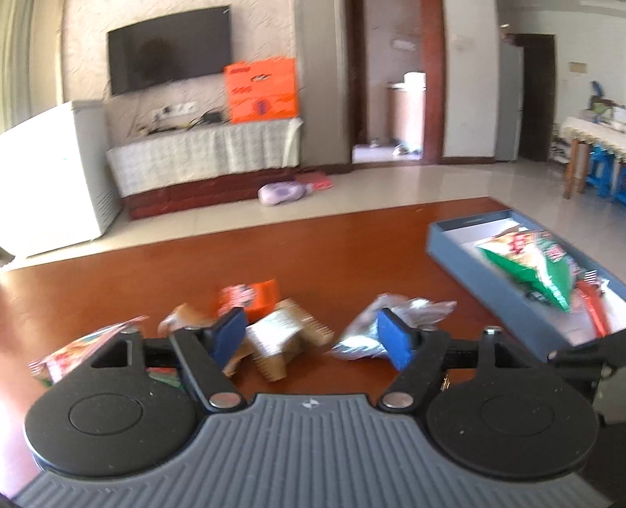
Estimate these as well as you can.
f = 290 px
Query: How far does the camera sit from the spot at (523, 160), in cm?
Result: ~311.1cm.
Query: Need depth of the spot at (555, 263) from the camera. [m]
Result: ~0.215m.
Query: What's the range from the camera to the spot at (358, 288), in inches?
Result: ~12.3in.
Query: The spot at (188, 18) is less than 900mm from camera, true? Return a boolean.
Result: False
